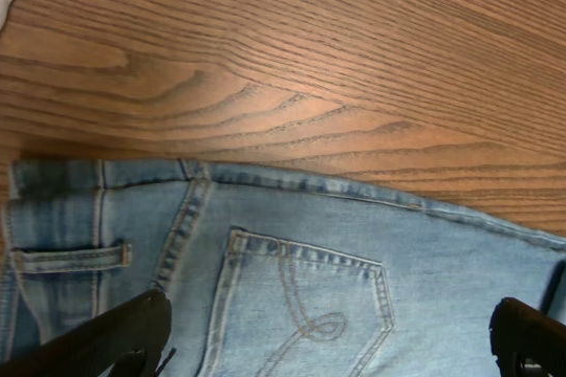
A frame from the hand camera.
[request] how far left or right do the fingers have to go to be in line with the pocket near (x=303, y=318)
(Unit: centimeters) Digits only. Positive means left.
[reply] +2.2
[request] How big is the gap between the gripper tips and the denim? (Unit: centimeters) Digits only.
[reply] 16.4
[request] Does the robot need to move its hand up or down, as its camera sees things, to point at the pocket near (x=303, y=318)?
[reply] down
